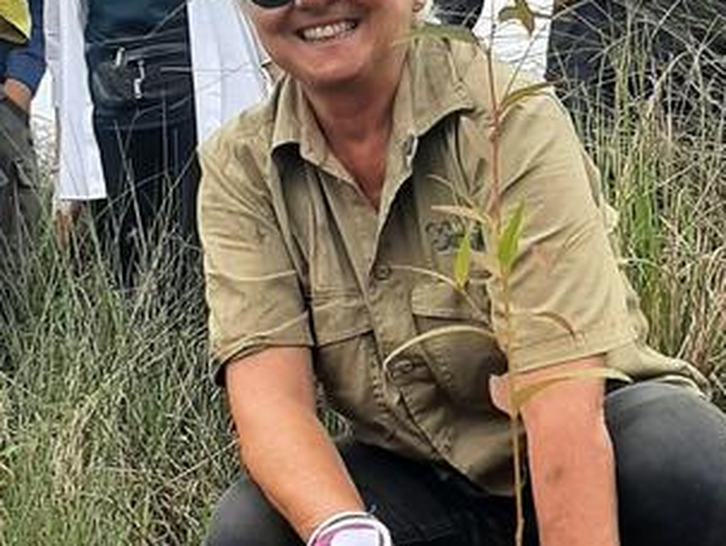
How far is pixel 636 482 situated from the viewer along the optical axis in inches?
108

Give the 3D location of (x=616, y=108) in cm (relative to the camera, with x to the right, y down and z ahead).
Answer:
(56, -36, 399)

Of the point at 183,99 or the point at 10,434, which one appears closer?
the point at 10,434

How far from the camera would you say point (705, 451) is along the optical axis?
2.75m

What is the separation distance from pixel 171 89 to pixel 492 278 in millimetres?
2409

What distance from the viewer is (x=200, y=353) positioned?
4.15 metres

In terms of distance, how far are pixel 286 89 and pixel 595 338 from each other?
2.27ft

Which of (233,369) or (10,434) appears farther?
(10,434)

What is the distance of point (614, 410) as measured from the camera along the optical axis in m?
2.85

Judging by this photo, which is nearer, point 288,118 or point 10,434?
point 288,118

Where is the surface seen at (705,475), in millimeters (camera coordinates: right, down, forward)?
(515, 304, 2731)

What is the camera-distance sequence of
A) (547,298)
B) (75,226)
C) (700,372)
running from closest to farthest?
1. (547,298)
2. (700,372)
3. (75,226)

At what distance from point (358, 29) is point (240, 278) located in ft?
1.50

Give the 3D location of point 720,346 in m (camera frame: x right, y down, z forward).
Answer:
(0.67, 0.14, 3.41)

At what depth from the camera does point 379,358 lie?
2944mm

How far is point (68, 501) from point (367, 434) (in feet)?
2.30

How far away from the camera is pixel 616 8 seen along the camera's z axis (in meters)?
4.42

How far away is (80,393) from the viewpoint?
393 centimetres

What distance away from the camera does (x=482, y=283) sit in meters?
2.84

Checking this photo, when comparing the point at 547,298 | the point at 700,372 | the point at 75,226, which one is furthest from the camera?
the point at 75,226

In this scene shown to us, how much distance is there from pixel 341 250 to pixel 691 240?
958 mm

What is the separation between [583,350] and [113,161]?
2346mm

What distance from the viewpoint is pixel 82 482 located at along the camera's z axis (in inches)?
141
